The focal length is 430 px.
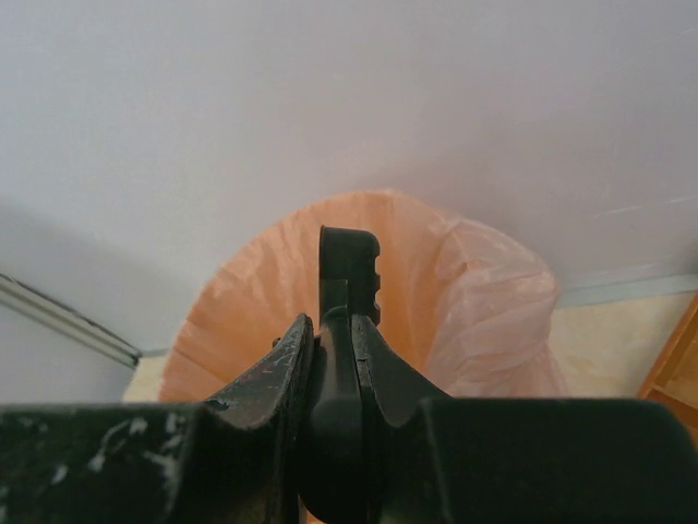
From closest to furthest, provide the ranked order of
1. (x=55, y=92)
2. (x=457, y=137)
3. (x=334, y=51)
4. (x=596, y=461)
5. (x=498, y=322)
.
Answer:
(x=596, y=461) → (x=498, y=322) → (x=334, y=51) → (x=457, y=137) → (x=55, y=92)

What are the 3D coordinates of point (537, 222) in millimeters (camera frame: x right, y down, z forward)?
(179, -41, 405)

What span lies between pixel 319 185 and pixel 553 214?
8.73 inches

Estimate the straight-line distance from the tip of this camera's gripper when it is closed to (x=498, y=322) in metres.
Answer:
0.095

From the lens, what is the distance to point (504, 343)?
202 millimetres

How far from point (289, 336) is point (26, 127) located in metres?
0.444

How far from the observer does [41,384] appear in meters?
0.700

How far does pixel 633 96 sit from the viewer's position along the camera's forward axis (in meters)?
0.296

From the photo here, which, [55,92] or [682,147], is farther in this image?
[55,92]

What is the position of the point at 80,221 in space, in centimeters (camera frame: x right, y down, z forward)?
(-33.3, -5.5, 52.5)

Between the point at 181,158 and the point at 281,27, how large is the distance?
0.576ft

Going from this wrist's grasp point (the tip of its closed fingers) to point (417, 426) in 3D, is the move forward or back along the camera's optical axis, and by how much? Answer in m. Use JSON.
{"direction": "back", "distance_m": 0.108}

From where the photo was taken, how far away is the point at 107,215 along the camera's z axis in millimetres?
508

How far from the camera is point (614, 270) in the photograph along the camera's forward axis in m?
0.435

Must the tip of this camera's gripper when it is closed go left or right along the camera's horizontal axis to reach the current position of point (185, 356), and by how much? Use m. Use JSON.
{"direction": "left", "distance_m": 0.119}

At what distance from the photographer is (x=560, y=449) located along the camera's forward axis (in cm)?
3.2

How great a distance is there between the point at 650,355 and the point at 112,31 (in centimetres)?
52.5

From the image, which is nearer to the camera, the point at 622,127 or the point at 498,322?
the point at 498,322

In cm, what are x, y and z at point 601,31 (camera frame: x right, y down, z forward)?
(15.9, -14.8, 26.6)

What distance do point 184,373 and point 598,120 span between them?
358 mm

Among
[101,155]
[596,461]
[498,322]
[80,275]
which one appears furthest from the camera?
[80,275]

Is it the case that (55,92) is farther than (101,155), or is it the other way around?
(101,155)

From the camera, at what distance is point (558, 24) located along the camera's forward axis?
26.7 centimetres

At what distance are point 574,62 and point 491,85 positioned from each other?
54 mm

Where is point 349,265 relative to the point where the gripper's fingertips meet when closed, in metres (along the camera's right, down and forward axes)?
(0.004, -0.020, 0.034)

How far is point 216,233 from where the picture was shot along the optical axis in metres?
0.502

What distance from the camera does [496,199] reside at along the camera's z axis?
392 mm
